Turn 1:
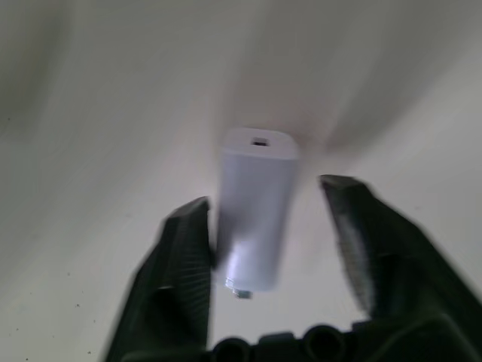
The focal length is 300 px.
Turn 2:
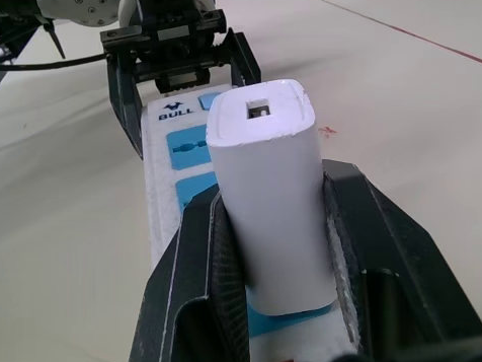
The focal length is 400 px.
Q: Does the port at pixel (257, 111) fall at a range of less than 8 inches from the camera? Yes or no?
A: Yes.
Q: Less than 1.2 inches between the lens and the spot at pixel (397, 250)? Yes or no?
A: No.
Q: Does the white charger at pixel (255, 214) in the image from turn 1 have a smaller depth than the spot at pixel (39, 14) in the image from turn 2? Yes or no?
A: Yes.
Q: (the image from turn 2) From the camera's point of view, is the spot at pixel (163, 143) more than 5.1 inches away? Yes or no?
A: Yes.
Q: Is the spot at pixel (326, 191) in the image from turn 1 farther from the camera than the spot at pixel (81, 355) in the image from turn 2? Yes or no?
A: No.
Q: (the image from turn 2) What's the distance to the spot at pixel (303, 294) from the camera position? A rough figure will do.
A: 3 inches.
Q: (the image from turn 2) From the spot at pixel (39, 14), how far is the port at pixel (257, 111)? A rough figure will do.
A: 10 inches.
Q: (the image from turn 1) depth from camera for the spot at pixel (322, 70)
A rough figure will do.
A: 4 inches.
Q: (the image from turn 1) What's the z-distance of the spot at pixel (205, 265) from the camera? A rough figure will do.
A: 3 inches.
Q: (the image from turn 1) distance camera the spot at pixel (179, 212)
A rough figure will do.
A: 4 inches.
